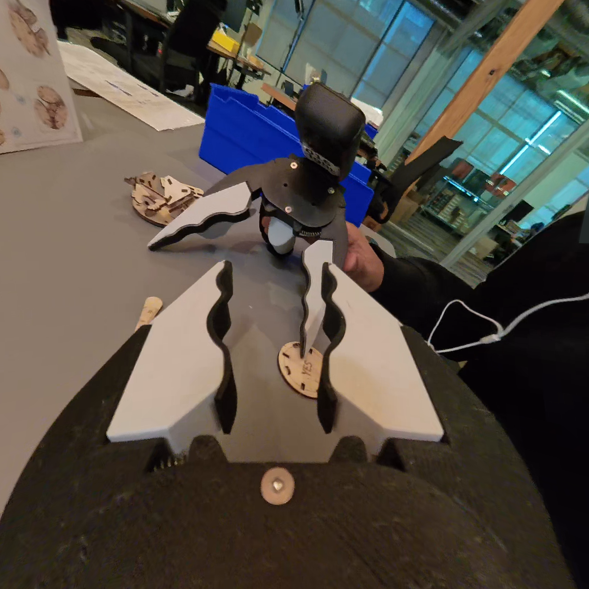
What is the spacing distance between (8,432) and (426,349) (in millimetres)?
173

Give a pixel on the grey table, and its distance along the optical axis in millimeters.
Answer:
(36, 265), 178 millimeters

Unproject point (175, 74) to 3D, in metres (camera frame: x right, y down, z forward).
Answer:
(-0.810, -1.475, 1.859)

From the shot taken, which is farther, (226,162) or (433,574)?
(226,162)

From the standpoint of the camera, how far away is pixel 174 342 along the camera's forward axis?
84 mm

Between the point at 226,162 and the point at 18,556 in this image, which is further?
the point at 226,162

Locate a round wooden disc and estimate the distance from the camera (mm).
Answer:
(301, 370), 232 mm

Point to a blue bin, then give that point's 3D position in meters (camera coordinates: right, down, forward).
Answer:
[259, 138], at (-0.054, -0.231, 0.417)

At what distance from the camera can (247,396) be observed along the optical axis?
0.19 meters

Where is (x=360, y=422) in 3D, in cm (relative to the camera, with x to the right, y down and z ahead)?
(1.5, 3.0, 6.7)

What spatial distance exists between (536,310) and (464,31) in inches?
228.04

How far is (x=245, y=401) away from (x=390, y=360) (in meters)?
0.13

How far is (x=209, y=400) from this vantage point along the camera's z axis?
0.223ft

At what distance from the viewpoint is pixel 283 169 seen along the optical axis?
0.25 m

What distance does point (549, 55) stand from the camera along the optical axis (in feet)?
13.04

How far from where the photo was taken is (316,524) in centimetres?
4.6

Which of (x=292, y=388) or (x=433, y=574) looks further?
(x=292, y=388)

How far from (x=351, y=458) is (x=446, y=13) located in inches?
257.01

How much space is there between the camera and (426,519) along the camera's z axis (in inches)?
1.87

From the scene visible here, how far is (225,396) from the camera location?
7.2 centimetres
